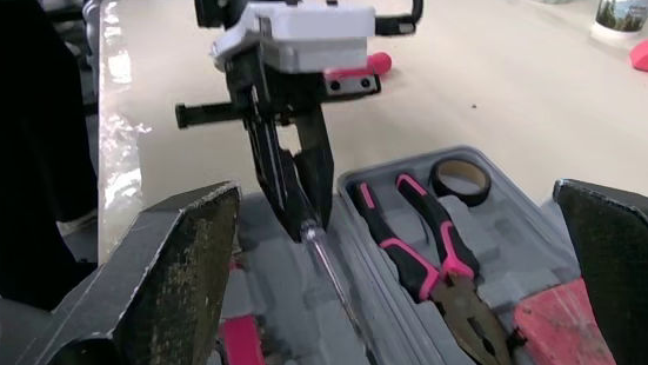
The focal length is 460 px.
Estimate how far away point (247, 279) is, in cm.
25.4
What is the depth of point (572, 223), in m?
0.094
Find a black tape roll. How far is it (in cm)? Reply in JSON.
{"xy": [462, 179], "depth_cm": 33.3}
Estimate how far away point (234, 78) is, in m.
0.246
